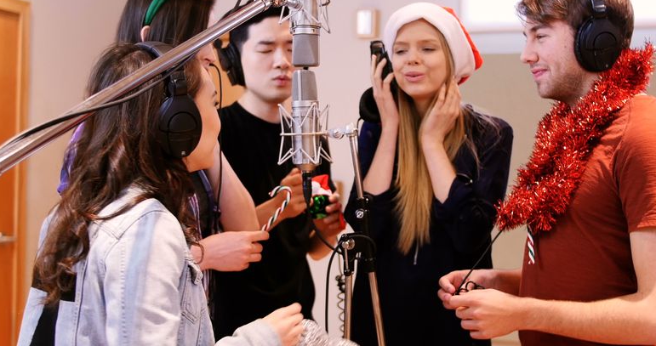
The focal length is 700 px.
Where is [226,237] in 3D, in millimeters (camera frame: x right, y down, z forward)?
(-244, 156, 1715)

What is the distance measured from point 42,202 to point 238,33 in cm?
205

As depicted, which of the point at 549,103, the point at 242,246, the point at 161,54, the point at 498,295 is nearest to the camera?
the point at 161,54

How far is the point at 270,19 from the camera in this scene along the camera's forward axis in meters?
2.10

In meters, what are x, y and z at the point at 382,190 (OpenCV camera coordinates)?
(0.15, 0.05, 1.94)

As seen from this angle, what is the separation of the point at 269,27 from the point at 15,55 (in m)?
2.01

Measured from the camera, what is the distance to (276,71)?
6.85 feet

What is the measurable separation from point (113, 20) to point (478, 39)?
6.88ft

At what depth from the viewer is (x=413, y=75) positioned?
6.44 ft

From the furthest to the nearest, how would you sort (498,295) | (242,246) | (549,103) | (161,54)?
(549,103), (242,246), (498,295), (161,54)

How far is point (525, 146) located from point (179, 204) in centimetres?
254

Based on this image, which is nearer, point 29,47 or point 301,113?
point 301,113

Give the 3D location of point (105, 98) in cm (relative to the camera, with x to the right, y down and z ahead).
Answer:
(-32, -11, 104)

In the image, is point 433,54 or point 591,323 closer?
point 591,323

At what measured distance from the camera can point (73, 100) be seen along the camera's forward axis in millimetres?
3910

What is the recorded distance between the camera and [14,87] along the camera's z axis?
3560 mm

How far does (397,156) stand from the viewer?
201cm

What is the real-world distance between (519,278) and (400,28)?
0.77m

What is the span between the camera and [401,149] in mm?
1995

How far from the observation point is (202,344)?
4.05ft

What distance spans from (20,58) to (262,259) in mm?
2197

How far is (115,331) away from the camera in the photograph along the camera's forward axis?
106 cm

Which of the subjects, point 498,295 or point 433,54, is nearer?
point 498,295
